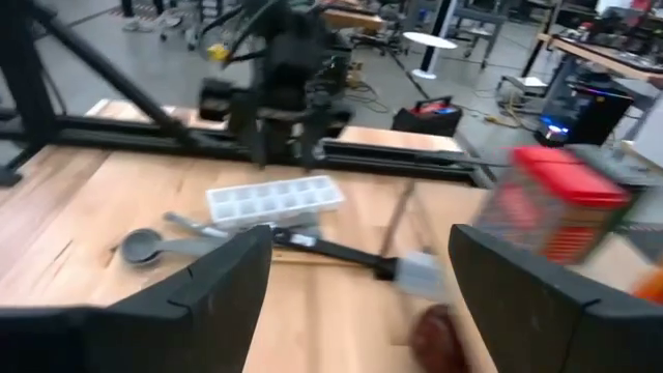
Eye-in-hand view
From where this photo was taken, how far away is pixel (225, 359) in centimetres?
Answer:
About 7.2 cm.
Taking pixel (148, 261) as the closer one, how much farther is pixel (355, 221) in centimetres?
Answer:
About 13.0 cm.
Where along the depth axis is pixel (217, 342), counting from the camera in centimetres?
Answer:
About 6.7 cm.
